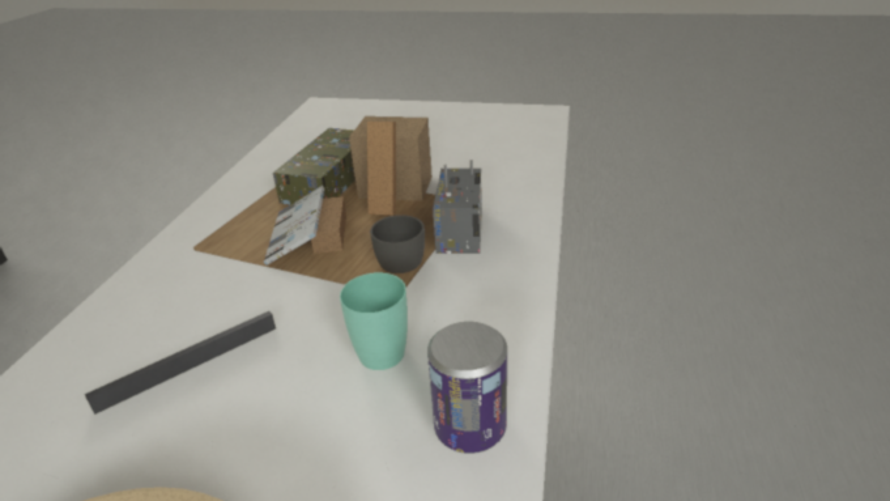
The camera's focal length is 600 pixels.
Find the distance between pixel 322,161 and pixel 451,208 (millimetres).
299
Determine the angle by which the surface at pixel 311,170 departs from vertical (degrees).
88
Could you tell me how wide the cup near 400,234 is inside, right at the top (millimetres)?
69
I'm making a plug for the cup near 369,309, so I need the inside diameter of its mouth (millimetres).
69
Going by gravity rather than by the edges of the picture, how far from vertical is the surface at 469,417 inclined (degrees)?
0
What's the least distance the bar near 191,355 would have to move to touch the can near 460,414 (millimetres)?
248
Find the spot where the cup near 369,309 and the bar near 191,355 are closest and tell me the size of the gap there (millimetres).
112
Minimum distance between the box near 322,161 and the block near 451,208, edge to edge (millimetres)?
187
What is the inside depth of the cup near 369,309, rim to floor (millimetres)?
84
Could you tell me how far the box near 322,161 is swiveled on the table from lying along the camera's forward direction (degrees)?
20
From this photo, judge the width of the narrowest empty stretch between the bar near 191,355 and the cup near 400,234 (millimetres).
161
